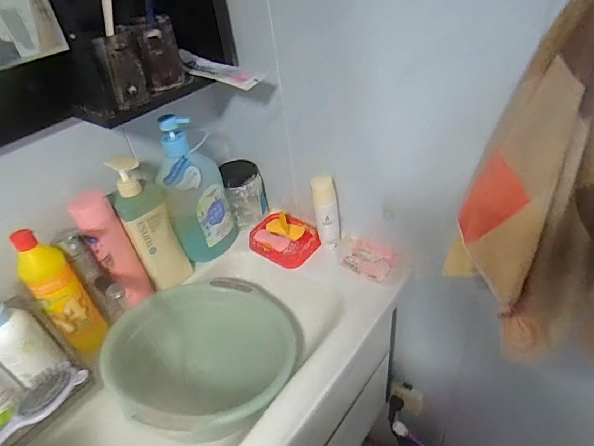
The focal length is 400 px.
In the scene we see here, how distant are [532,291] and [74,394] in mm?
692

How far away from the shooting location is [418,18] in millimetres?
576

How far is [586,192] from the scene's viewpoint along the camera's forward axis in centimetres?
45.5

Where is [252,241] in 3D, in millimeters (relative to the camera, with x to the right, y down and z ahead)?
(-92, 39, 824)

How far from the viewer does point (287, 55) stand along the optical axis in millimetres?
694

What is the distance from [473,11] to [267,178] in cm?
50.1

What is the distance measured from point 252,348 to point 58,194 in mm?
419

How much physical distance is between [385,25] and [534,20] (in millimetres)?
227

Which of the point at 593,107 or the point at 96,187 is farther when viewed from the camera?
the point at 96,187

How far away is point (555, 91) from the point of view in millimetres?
409

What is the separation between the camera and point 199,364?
0.72m

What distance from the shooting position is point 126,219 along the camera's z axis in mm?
687

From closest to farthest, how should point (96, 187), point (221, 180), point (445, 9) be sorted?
point (445, 9) < point (96, 187) < point (221, 180)

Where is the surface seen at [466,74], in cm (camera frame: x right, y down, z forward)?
(23.2, -20.3, 55.0)

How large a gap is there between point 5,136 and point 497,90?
681 mm

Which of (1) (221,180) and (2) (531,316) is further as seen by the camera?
(1) (221,180)

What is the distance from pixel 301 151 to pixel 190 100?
284 millimetres

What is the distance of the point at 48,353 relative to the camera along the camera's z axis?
0.61 m

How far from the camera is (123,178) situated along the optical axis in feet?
2.17

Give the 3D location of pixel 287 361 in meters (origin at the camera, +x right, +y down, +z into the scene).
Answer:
(-0.016, 0.226, 0.643)

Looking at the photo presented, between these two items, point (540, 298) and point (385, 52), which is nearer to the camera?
point (540, 298)

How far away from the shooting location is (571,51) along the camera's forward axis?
393mm

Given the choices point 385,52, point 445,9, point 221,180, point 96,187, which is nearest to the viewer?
point 445,9
